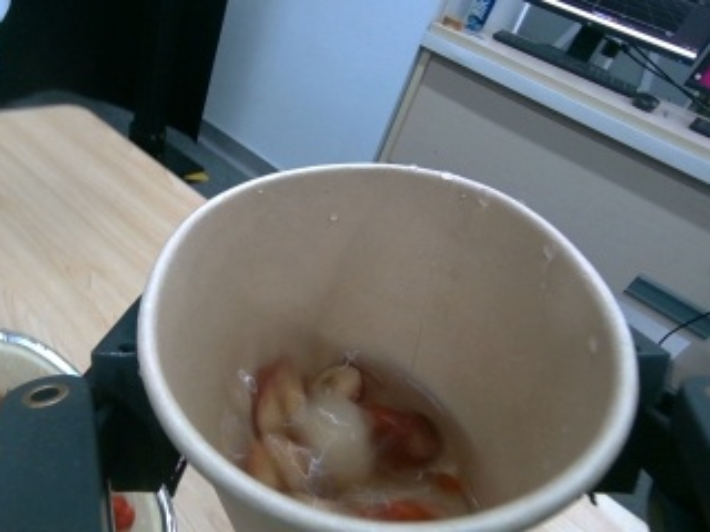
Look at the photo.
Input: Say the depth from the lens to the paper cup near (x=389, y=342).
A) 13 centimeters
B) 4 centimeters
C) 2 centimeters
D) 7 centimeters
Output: A
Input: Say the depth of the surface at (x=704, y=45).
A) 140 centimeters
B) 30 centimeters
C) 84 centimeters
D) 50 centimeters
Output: A
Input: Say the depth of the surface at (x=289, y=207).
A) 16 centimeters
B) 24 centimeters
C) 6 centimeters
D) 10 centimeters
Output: D
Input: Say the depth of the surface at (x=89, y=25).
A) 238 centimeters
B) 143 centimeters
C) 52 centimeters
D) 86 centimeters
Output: B
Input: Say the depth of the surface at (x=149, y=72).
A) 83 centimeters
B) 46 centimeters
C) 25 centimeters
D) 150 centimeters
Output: D
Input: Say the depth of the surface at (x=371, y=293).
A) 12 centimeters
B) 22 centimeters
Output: A
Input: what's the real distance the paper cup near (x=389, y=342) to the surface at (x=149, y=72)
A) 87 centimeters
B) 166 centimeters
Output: B
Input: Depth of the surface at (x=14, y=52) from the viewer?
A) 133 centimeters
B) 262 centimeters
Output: A
